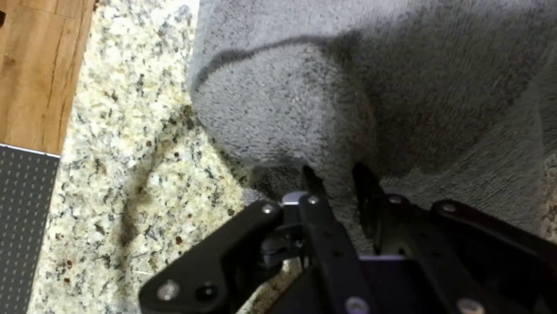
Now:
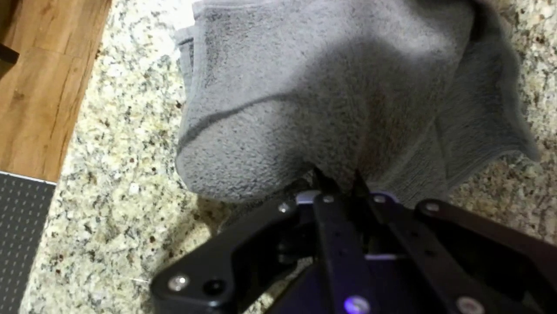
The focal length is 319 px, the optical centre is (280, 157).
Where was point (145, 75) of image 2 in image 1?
[159, 32]
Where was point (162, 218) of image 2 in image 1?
[189, 214]
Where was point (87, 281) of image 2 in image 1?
[103, 291]
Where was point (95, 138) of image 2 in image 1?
[101, 115]
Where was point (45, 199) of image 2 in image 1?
[48, 172]
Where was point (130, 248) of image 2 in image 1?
[153, 252]
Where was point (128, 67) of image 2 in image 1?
[136, 22]
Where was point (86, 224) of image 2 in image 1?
[97, 223]
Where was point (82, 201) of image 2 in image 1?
[90, 195]
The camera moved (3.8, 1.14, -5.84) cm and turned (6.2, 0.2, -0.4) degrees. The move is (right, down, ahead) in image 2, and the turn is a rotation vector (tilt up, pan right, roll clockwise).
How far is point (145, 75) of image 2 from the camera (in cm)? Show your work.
Same point in image 1: (159, 32)
Lens distortion: small
With the camera's turn undone = (159, 32) rotated by (-6.2, -0.2, 0.4) degrees = (163, 69)
Parallax in x = 163 - 145 = 18 px
Pixels from centre = 163 - 280 = -117 px
Depth = (focal length * move right - pixels from centre * move ahead) / parallax = (319 * 3.8 - (-117) * (-5.84)) / 18 = (1212.2 - 683.28) / 18 = 528.92 / 18 = 29.4 cm
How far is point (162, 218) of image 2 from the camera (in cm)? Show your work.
Same point in image 1: (189, 214)
Lens distortion: small
With the camera's turn undone = (189, 214) rotated by (-6.2, -0.2, 0.4) degrees = (185, 250)
Parallax in y = 250 - 218 = 32 px
Pixels from centre = 250 - 157 = 93 px
Depth = (focal length * move down - pixels from centre * move ahead) / parallax = (319 * 1.14 - 93 * (-5.84)) / 32 = (363.66 - (-543.12)) / 32 = 906.78 / 32 = 28.3 cm
